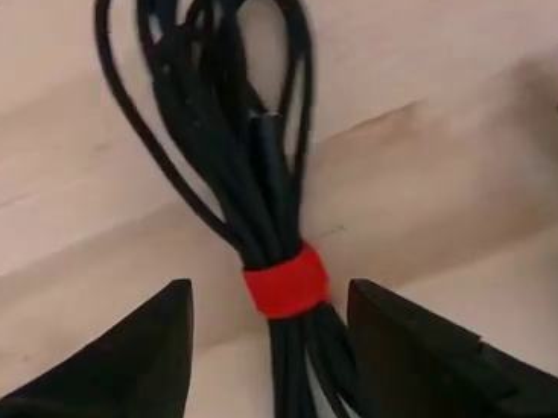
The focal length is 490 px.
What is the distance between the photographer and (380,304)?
9.3 cm

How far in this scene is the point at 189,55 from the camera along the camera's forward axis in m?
0.128

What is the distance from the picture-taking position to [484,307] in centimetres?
15.1

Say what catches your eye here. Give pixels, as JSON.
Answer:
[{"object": "black cable", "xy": [234, 136]}]

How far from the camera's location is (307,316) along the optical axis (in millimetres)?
138

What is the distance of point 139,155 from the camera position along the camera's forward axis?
0.139 m

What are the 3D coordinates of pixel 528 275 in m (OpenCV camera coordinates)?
(0.072, 0.020, 0.151)

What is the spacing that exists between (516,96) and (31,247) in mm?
145

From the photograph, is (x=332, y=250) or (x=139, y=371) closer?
(x=139, y=371)

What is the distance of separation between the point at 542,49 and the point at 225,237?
101mm

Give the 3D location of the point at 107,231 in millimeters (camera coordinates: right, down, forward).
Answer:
(-51, 7, 141)

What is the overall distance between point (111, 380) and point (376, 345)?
0.051 m

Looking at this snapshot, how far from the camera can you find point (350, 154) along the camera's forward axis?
14.3 centimetres

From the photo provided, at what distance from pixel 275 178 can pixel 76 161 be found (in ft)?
0.189

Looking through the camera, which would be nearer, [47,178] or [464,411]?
[464,411]

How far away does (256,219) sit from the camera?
131 mm

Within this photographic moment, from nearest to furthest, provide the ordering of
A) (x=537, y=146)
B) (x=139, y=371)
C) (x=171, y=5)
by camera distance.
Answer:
1. (x=139, y=371)
2. (x=171, y=5)
3. (x=537, y=146)

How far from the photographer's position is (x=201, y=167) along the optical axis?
0.129 metres
